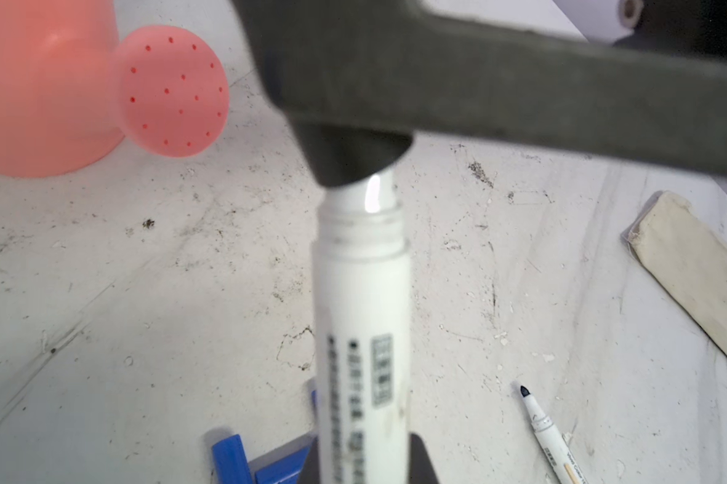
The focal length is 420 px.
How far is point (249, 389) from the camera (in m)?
0.214
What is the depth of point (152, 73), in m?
0.138
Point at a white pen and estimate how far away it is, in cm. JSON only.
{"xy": [362, 246], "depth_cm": 5.0}
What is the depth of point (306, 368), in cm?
22.9
